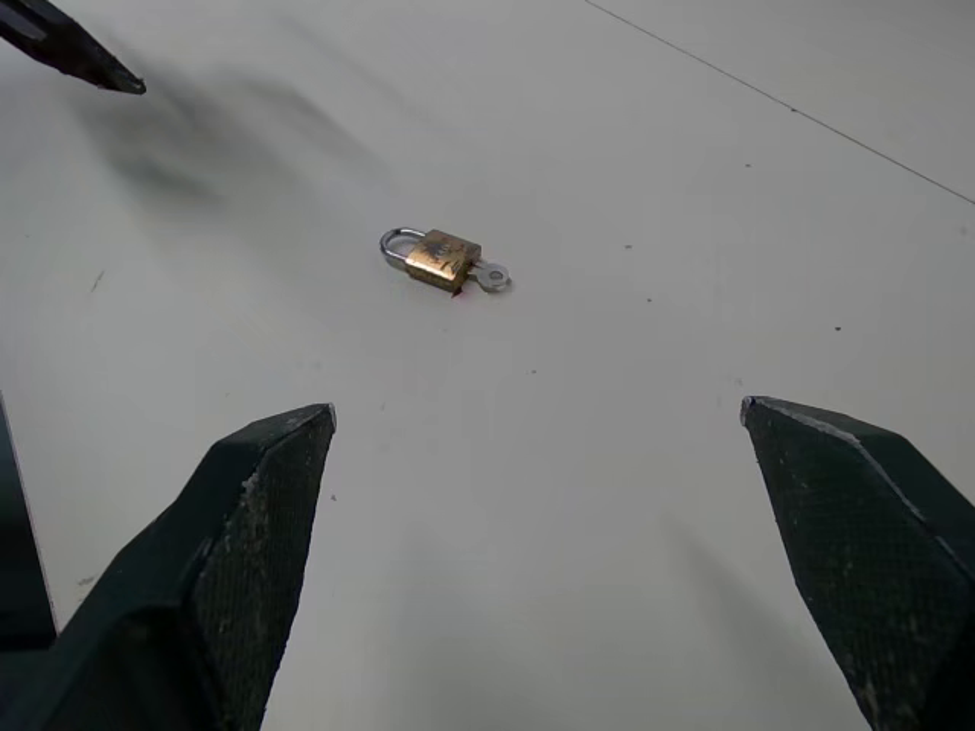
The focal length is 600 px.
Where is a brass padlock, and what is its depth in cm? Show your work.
Pixel: (442, 259)
Opposite edges: (381, 239), (509, 284)
Span in the image = √((509 − 381)² + (284 − 239)²) = 136 px
Physical span ≈ 5.4 cm
Depth = focal length × physical span / span in the image = 600 × 5.4 / 136 = 23.8 cm
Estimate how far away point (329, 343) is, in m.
0.210
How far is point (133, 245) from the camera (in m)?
0.243
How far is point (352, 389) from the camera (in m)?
0.198
